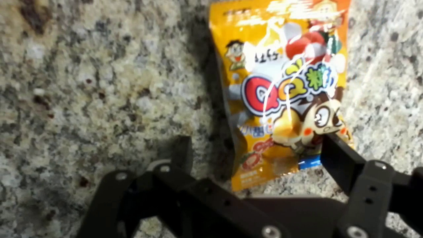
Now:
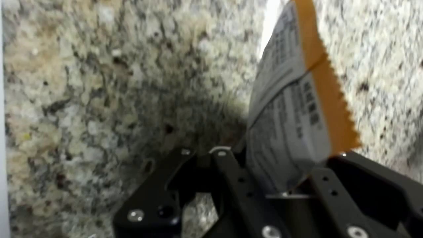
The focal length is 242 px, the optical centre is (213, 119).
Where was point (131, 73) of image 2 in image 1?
[51, 116]
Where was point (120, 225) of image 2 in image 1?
on the gripper
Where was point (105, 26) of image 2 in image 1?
[32, 63]
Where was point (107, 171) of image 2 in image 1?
[2, 209]
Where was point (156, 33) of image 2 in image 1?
[88, 80]
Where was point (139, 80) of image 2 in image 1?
[59, 124]
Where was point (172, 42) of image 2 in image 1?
[106, 93]
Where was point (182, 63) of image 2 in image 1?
[114, 117]
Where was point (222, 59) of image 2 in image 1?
[164, 122]
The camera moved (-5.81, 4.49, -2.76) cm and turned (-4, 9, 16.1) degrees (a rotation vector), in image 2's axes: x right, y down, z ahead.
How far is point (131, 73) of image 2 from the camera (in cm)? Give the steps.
Same point in image 1: (51, 116)
Lens distortion: small
With the camera's turn undone = (51, 116) rotated by (4, -9, -16.1) degrees = (-6, 154)
Shift in x = -6 - 131 = -137 px
Pixels from centre = -6 - 213 = -219 px
Depth = (focal length × move right - pixels from centre × move ahead) / shift = (242 × (-5.81) - (-219) × (-2.76)) / (-137) = (-1406.02 - 604.44) / (-137) = -2010.46 / (-137) = 14.7 cm
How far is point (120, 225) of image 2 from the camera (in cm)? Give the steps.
Same point in image 1: it moves with the camera, so can't triangulate
Depth ≈ 8.0 cm
